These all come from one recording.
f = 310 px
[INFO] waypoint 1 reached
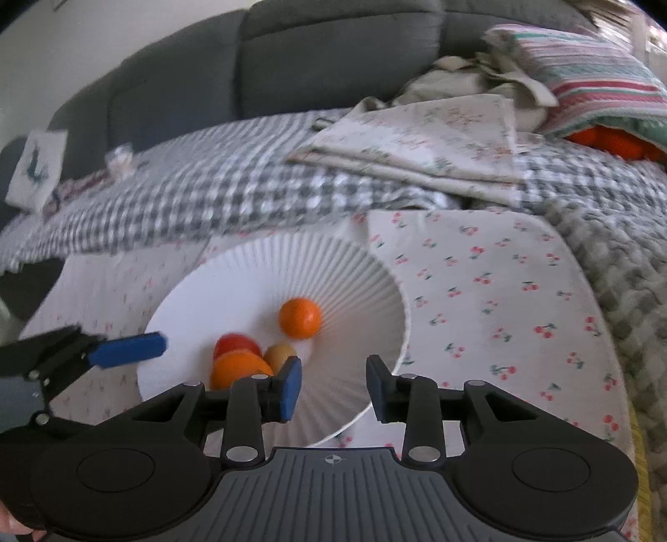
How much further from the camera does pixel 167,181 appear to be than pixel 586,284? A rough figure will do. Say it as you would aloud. Twenty-five centimetres
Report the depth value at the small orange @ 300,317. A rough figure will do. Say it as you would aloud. Twenty-three centimetres
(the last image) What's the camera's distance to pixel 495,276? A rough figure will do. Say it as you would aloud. Twenty-five centimetres
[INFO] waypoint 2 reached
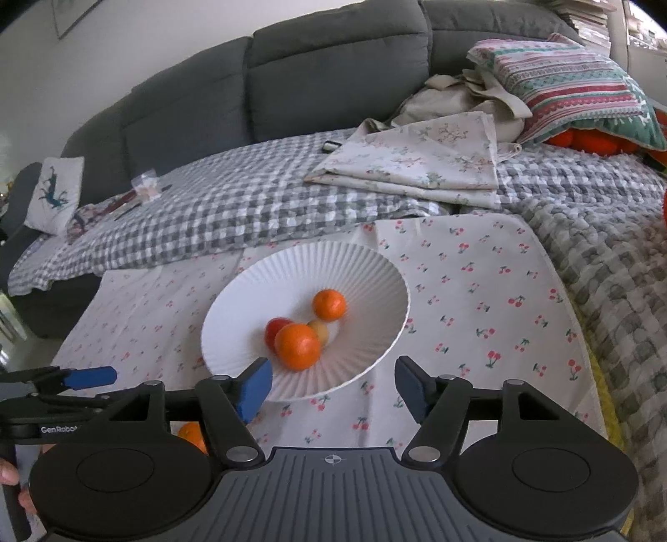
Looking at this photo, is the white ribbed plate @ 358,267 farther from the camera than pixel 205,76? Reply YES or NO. NO
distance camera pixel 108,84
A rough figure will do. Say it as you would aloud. Ninety-seven centimetres
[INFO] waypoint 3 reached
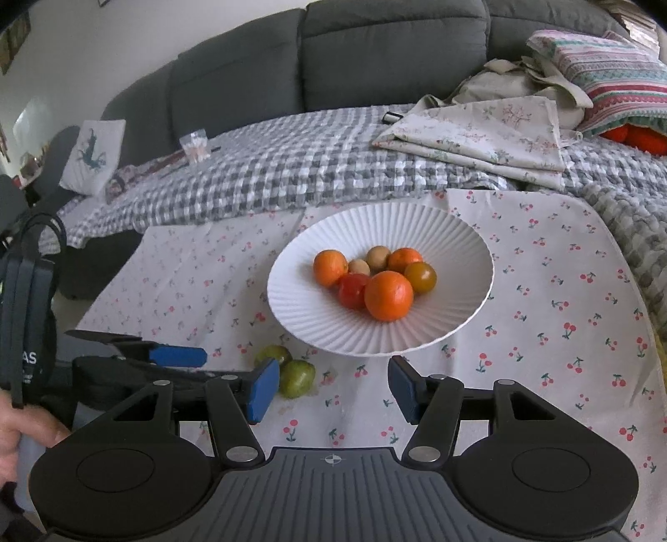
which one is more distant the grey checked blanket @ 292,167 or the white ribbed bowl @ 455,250 The grey checked blanket
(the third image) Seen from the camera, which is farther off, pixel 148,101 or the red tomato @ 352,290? Pixel 148,101
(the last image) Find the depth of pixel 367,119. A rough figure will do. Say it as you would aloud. Sixty-seven centimetres
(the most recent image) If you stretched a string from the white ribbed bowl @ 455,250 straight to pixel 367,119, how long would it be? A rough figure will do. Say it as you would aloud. Fifty-three centimetres
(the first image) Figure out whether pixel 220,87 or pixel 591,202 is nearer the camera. Pixel 591,202
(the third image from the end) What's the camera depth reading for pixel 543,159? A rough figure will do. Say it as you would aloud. Thirty-three centimetres
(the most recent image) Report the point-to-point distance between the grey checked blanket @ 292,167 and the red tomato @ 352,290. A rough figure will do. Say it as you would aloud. Thirty centimetres
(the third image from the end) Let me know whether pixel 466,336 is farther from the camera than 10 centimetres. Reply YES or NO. YES
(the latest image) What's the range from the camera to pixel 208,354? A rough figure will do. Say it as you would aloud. Thirty centimetres
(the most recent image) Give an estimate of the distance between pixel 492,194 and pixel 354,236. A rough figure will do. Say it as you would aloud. Twenty centimetres
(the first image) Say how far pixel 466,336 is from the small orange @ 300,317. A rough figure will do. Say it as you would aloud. Thirteen centimetres
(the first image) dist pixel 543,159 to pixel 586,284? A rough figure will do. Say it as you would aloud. Twenty-four centimetres
